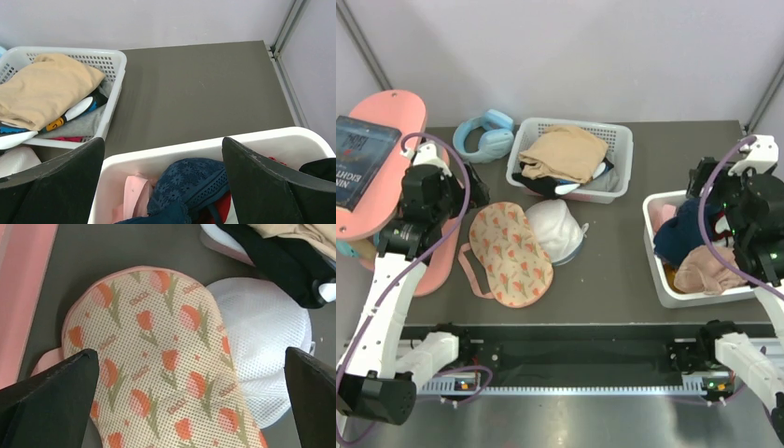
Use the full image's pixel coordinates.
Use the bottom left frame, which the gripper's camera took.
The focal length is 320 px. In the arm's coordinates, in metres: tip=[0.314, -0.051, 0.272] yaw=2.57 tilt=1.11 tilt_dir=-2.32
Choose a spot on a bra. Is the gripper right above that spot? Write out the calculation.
Bra: pixel (167, 397)
Spot straight below the gripper: (126, 369)
Offset right in the image: about 0.045 m
Offset up in the image: about -0.029 m
Image right, in the arm's axes = (cos(yaw), sin(yaw)) = (cos(2.57), sin(2.57)) = (-0.841, 0.541)
Image up, in the arm's axes = (-sin(yaw), cos(yaw)) = (-0.541, -0.841)
Move = offset right * image right + offset up * image up = 0.045 * (-0.841, 0.541) + (-0.029) * (-0.541, -0.841) = (-0.022, 0.049) m
Goal = tip + move = (0.314, -0.051) + (-0.022, 0.049) = (0.292, -0.002) m
Distance to move = sqrt((-0.022)^2 + 0.049^2) = 0.054 m
Lined up (within 0.02 m)? 0.054 >= 0.02, so no
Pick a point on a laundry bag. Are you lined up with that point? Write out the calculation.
Laundry bag: pixel (266, 339)
Spot straight below the gripper: (126, 369)
Offset right in the image: about 0.161 m
Offset up in the image: about 0.036 m
Image right, in the arm's axes = (cos(yaw), sin(yaw)) = (cos(2.57), sin(2.57)) = (-0.841, 0.541)
Image up, in the arm's axes = (-sin(yaw), cos(yaw)) = (-0.541, -0.841)
Move = offset right * image right + offset up * image up = 0.161 * (-0.841, 0.541) + 0.036 * (-0.541, -0.841) = (-0.155, 0.057) m
Goal = tip + move = (0.314, -0.051) + (-0.155, 0.057) = (0.159, 0.006) m
Distance to move = sqrt((-0.155)^2 + 0.057^2) = 0.165 m
Lined up (within 0.02 m)? 0.165 >= 0.02, so no
